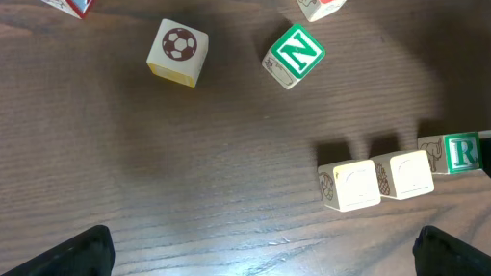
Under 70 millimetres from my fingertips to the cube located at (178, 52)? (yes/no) No.
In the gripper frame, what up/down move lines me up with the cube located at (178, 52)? Up: 33 millimetres.
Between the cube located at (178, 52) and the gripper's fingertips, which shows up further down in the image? The gripper's fingertips.
